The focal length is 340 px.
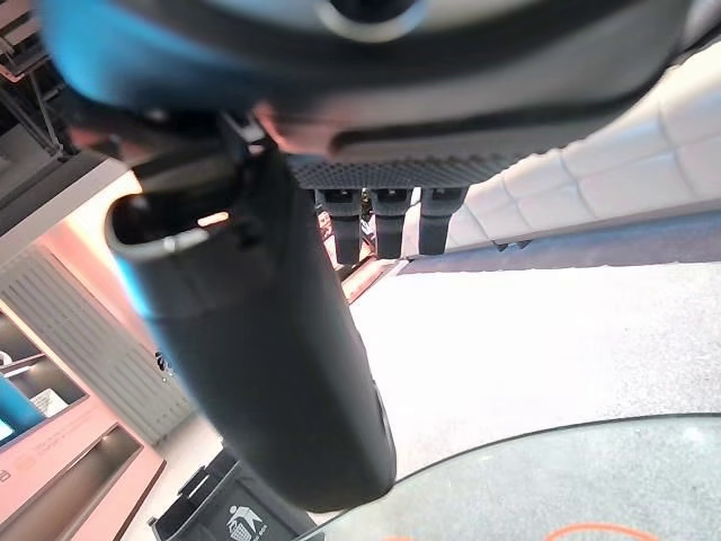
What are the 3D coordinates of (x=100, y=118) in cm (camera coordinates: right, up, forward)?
(-3.9, 2.4, 5.1)

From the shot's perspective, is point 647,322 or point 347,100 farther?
point 647,322

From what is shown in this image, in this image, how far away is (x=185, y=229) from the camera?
6.0cm

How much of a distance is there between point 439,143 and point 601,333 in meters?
0.889

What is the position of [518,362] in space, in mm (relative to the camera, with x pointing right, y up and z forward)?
(415, -210, 884)

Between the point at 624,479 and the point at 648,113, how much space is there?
90.5 cm

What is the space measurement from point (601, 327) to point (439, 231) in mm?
819

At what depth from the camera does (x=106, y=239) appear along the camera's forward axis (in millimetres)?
55

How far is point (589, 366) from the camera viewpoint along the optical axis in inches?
27.97

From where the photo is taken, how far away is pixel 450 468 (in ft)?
0.869

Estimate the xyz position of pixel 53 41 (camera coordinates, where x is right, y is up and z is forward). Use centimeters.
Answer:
(-3.9, 3.0, 4.2)

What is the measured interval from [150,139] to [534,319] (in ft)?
3.533

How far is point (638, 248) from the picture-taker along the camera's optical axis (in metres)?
0.882

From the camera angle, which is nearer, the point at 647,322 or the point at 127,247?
the point at 127,247

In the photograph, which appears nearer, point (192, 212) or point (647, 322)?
point (192, 212)

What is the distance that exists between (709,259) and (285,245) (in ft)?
3.186

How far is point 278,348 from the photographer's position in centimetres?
6.7

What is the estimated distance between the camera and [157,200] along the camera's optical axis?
0.058 m

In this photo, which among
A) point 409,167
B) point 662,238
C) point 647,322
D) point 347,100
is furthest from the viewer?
point 662,238

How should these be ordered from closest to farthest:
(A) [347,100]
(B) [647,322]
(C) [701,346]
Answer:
(A) [347,100], (C) [701,346], (B) [647,322]

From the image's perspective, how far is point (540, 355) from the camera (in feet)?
2.778

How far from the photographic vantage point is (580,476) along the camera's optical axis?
0.190 metres
